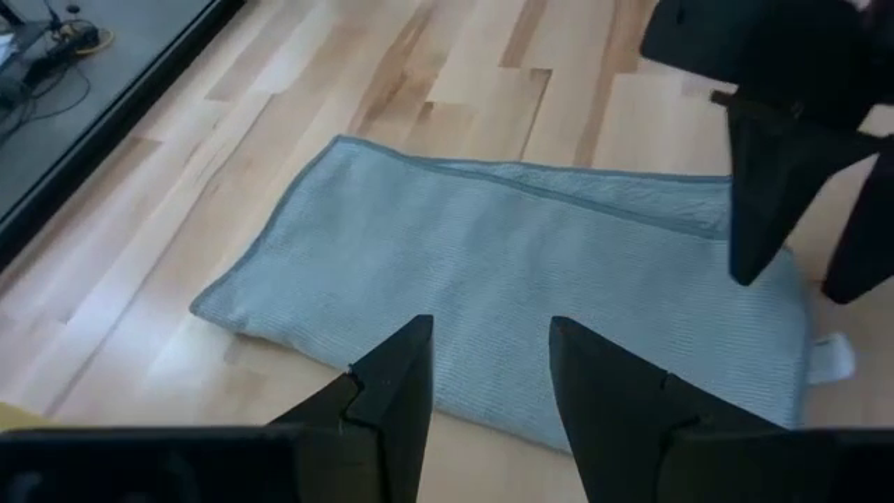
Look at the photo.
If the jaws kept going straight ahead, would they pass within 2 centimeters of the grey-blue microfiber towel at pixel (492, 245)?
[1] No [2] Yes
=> [1] No
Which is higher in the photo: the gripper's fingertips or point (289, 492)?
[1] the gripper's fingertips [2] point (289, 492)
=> [1] the gripper's fingertips
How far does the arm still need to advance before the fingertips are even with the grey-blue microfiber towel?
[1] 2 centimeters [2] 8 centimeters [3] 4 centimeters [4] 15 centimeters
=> [4] 15 centimeters
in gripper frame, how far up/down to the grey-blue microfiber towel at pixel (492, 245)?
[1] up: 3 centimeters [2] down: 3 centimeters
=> [2] down: 3 centimeters
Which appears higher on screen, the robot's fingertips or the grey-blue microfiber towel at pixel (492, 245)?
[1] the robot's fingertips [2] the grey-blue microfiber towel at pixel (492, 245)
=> [2] the grey-blue microfiber towel at pixel (492, 245)
